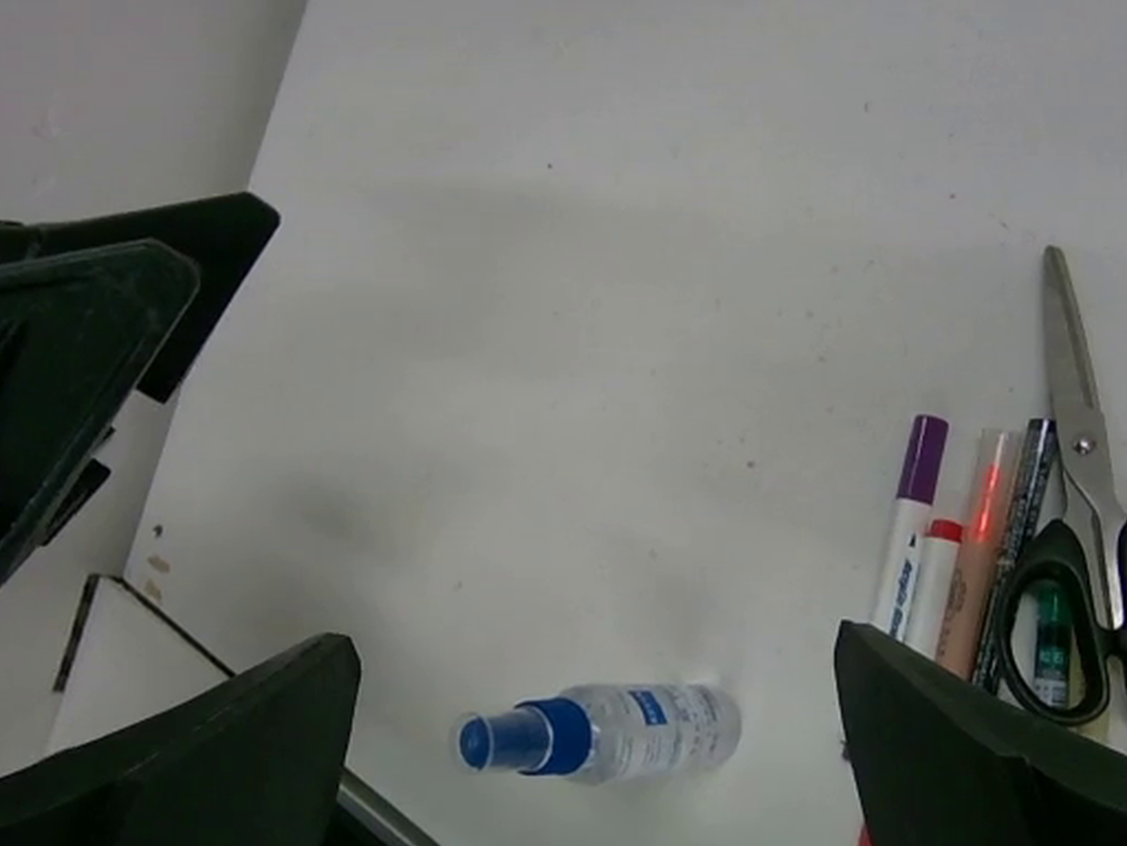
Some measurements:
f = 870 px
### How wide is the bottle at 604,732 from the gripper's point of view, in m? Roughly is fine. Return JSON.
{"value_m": 0.03}

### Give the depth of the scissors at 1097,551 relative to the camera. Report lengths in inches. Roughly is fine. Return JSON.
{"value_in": 10}

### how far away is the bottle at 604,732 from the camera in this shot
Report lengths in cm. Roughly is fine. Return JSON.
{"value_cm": 27}

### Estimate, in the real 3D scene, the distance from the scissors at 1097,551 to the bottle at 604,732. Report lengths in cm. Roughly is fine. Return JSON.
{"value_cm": 16}

